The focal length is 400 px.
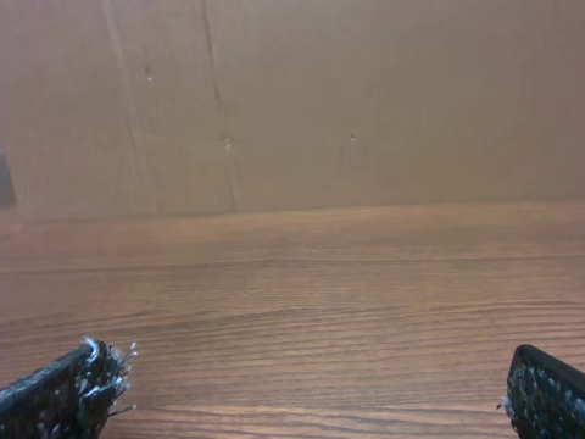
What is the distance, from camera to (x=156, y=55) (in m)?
0.579

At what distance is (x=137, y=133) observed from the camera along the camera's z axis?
632 millimetres

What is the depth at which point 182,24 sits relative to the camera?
21.95 inches

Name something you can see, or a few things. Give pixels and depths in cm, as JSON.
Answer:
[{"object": "brown panel", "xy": [419, 98], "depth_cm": 55.7}]

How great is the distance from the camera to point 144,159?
64.8 cm

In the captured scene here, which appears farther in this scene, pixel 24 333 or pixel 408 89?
pixel 408 89

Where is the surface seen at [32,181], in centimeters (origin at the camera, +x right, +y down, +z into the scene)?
(-43.5, -6.4, 68.9)

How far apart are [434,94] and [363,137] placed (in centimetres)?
11.7

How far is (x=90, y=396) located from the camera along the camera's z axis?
0.272ft

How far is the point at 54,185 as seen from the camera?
68.8 cm

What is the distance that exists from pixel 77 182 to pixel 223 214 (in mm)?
251

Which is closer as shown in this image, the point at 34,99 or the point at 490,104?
the point at 490,104

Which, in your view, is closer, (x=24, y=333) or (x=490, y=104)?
(x=24, y=333)

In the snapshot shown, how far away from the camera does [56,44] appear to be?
23.25 inches

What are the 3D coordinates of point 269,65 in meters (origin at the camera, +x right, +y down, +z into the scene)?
(-0.031, -0.220, 0.564)

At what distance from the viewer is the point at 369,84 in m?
0.558

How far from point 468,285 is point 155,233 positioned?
0.451 metres

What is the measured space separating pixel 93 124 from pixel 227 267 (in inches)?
13.20
